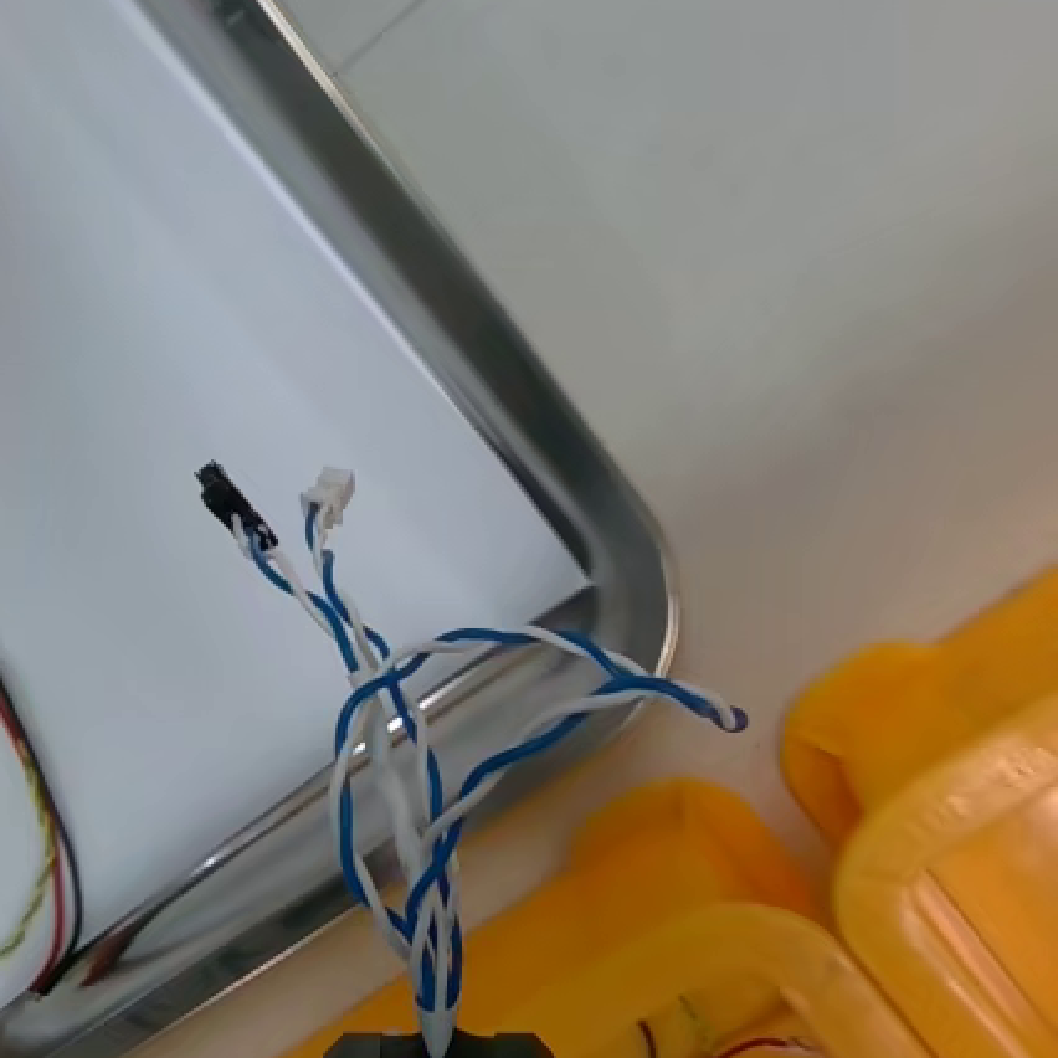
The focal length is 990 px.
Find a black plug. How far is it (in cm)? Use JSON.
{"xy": [219, 492], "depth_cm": 22.8}
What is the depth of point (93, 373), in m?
0.223
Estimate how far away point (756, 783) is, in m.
0.247
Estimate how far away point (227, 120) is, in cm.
20.6
